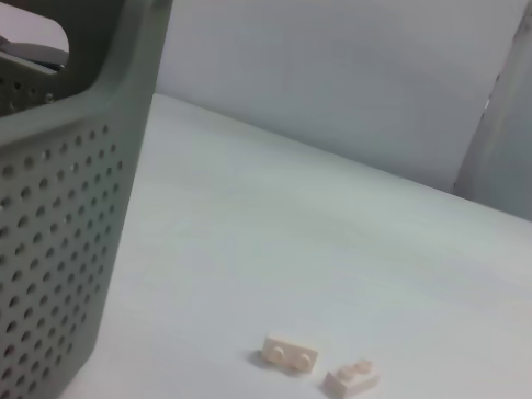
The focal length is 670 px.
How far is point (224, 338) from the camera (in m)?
0.40
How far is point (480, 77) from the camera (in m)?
0.76
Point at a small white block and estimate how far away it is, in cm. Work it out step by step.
Position in the image: (280, 352)
Opposite edges: (263, 346), (313, 363)
Size in the image = sqrt((313 - 263)^2 + (363 - 346)^2) = 53 px
True size: about 3.0 cm
Distance = focal length * true size / size in the image = 670 * 3.0 / 53 = 37.9 cm
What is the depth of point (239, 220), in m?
0.56
